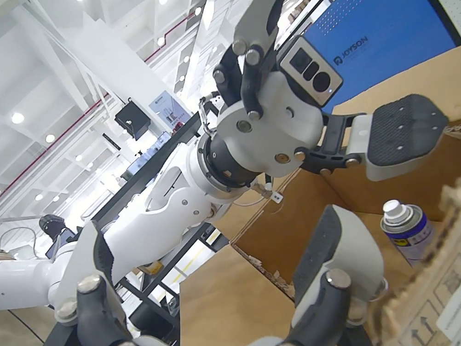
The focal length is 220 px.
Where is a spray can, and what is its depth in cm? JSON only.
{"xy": [406, 231], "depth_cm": 23.0}
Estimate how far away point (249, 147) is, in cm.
17.5
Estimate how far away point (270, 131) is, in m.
0.158
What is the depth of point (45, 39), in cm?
360.7
